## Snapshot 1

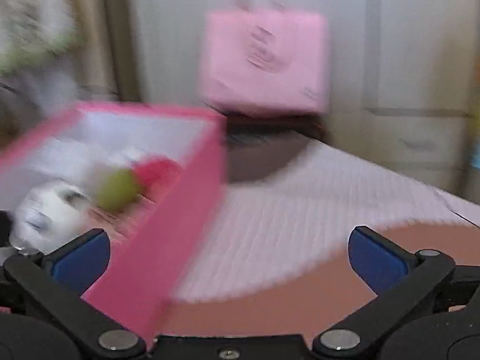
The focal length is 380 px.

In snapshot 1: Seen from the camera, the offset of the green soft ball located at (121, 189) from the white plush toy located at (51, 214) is 2.8 in right, 1.0 in up and 0.7 in forward.
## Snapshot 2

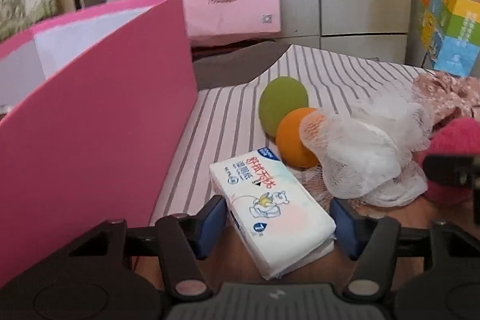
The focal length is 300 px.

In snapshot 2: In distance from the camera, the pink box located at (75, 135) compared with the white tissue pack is closer.
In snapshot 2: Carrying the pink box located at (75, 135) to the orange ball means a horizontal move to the right in the frame.
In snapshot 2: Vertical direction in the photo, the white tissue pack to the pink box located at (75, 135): up.
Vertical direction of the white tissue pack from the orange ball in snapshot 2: down
